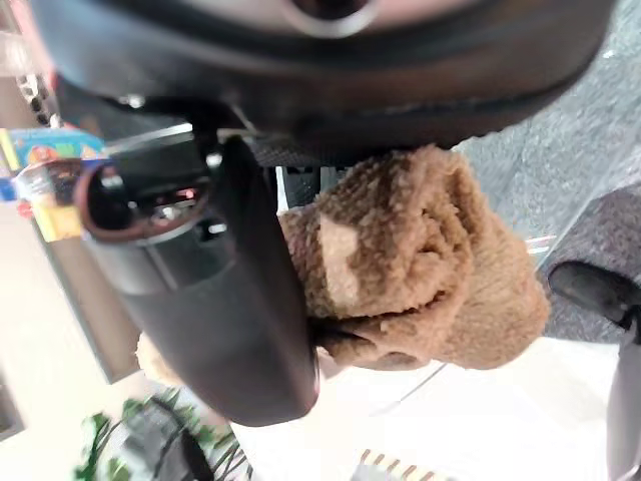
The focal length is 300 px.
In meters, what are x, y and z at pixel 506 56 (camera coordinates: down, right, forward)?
(-0.029, 0.028, 0.045)

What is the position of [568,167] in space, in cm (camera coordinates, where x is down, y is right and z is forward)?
(-13.5, 41.1, 49.7)

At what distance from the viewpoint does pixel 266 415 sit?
0.081 meters

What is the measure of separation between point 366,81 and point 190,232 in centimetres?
4.0

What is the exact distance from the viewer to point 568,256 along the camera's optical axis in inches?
21.61

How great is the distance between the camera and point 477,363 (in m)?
0.098

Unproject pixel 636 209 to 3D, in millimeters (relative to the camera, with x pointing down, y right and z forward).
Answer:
(-62, 498, 467)

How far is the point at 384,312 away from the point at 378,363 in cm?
2.1

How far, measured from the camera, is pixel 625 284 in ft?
1.586

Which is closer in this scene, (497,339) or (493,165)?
(497,339)

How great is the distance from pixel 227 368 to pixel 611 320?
2.183ft

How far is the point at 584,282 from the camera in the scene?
520 millimetres

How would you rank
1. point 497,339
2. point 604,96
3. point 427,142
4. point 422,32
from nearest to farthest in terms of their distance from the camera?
point 422,32 → point 427,142 → point 497,339 → point 604,96

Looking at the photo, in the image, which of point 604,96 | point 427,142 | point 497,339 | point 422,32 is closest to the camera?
point 422,32

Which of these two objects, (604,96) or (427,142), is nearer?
(427,142)

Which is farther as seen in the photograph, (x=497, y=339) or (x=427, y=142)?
(x=497, y=339)

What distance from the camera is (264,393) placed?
3.00 inches

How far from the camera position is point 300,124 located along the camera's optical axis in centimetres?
6.1

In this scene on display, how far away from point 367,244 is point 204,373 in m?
0.047

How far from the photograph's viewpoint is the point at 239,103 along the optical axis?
56 mm

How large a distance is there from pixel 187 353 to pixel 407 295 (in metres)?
0.049

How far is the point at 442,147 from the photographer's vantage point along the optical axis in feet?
0.214
